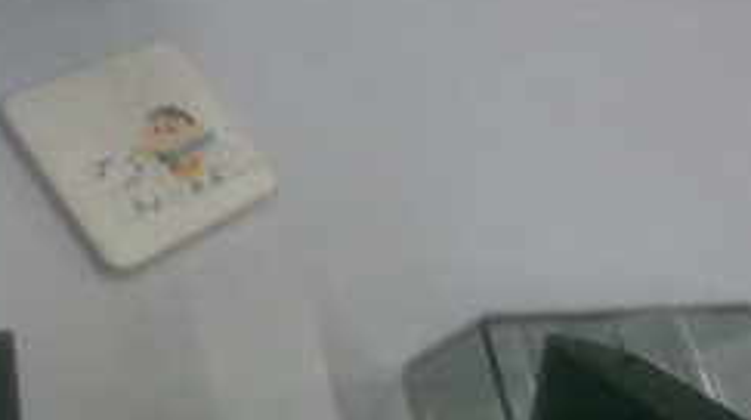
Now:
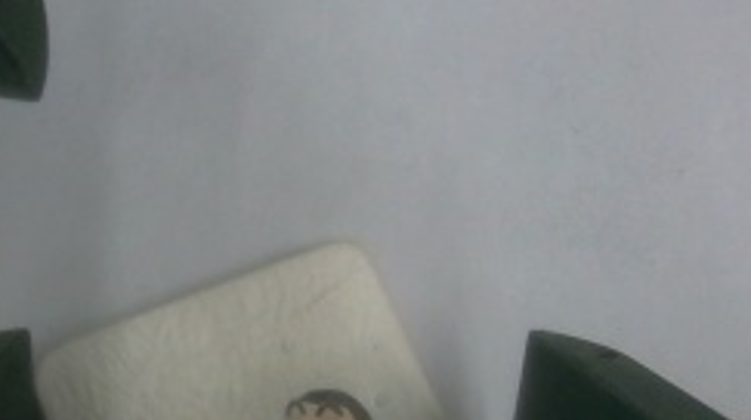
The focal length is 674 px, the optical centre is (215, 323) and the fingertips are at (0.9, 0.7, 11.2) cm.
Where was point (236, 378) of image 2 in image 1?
[118, 103]
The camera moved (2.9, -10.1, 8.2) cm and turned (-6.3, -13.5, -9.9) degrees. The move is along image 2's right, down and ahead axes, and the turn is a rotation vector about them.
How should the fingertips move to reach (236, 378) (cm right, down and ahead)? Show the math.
In image 1: (118, 103)
Lens distortion: small
With the camera's turn undone = (118, 103) rotated by (6.3, 13.5, 9.9) degrees = (324, 17)
Parallax in y = 17 - 378 = -361 px
Pixels from centre = 17 - 323 = -306 px
Depth = (focal length * move down - pixels from centre * move ahead) / parallax = (674 * (-10.1) - (-306) * 8.2) / (-361) = (-6807.4 - (-2509.2)) / (-361) = -4298.2 / (-361) = 11.9 cm
Right of the camera = (x - centre x) * depth / focal length = (236 - 215) * 11.9 / 674 = 0.4 cm
Down from the camera = (y - centre y) * depth / focal length = (378 - 323) * 11.9 / 674 = 1.0 cm
From the fingertips = (right, down, depth) - fingertips = (0.4, 1.0, 11.9) - (0.9, 0.7, 11.2) = (-0.5, 0.3, 0.7) cm
Would the fingertips close on that exact spot? maybe
